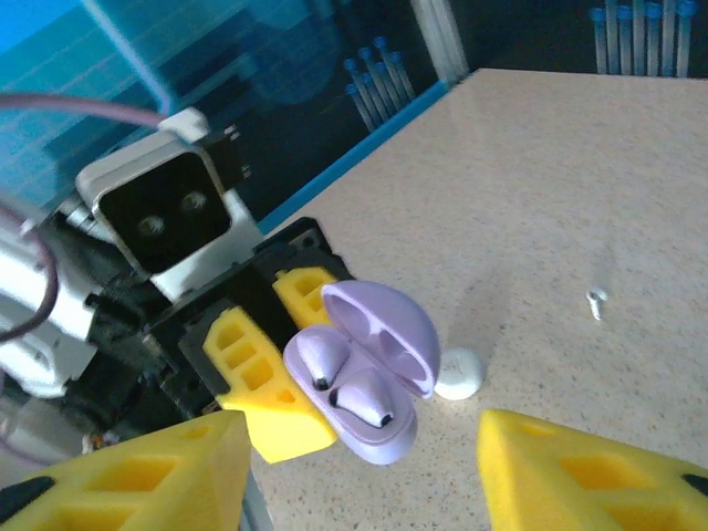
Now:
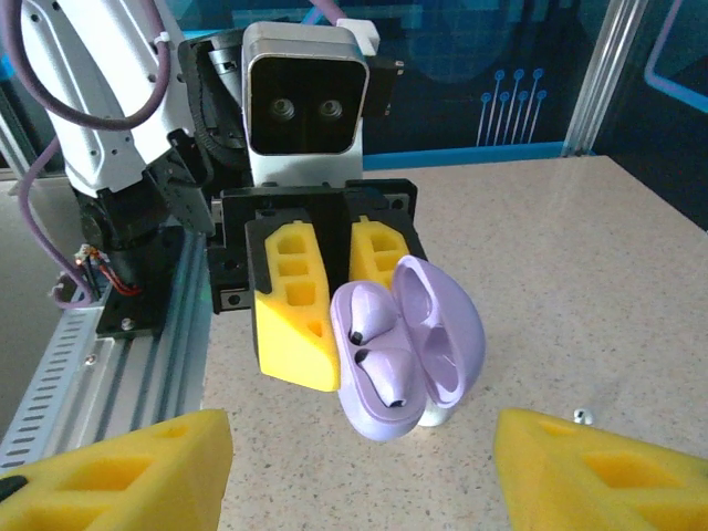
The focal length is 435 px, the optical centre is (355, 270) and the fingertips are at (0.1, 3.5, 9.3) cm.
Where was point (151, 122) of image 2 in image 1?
[61, 302]
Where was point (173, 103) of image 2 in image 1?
[70, 275]
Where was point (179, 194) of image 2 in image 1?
[126, 347]
